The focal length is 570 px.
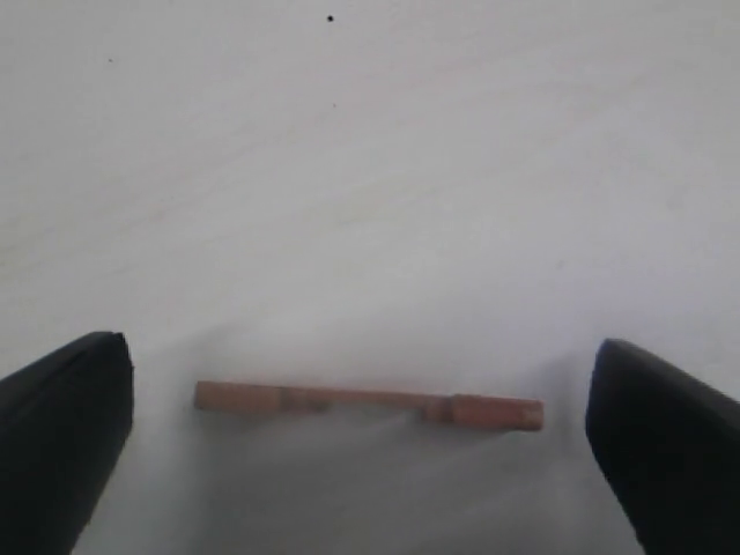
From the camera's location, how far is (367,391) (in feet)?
0.47

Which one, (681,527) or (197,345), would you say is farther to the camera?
(197,345)

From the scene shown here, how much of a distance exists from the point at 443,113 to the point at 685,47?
0.07m

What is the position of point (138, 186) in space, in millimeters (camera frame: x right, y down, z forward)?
(-68, -19, 170)

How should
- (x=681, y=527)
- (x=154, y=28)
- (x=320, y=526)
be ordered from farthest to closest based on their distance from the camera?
(x=154, y=28) → (x=320, y=526) → (x=681, y=527)

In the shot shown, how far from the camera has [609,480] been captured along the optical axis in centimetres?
11.3

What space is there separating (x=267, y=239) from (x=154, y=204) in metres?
0.04

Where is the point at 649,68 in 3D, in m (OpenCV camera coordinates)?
(0.081, -0.052, 0.165)

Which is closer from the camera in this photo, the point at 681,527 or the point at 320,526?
the point at 681,527

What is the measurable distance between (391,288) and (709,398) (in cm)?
7.9

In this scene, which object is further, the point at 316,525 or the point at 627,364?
the point at 316,525

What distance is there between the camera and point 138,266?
0.532 ft

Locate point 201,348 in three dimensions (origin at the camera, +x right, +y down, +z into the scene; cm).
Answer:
(-4.5, 2.6, 15.3)

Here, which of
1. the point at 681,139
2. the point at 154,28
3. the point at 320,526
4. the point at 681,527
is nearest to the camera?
the point at 681,527

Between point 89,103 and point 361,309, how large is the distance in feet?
0.36

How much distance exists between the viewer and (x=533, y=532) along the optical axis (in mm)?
133

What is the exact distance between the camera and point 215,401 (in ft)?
0.42

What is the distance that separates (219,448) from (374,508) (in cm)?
4.2

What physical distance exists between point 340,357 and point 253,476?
0.04 m

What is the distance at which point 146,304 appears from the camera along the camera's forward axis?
0.16 meters

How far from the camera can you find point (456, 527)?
0.443 ft

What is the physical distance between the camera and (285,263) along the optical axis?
15.8 centimetres

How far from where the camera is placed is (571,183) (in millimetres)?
157
